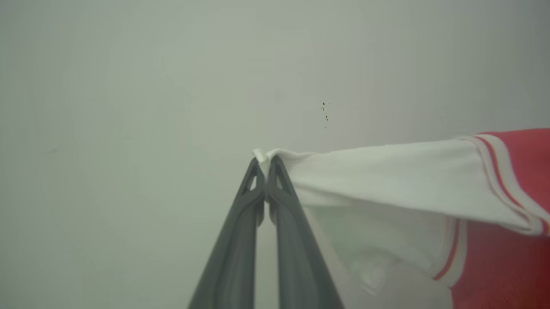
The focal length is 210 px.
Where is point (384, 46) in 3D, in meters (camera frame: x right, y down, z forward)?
(0.230, -0.212, 0.427)

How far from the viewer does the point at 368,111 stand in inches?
17.60

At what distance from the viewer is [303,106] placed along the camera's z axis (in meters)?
0.394

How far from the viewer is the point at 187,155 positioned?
0.388 metres

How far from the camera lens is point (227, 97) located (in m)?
0.356

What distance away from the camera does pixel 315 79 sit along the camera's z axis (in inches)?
15.75

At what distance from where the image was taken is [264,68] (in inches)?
14.38

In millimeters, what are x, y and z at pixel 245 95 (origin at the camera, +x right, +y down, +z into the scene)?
(-48, -92, 360)

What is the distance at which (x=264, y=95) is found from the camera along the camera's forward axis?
0.364m

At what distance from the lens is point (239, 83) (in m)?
0.357

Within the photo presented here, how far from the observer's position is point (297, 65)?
1.263 feet
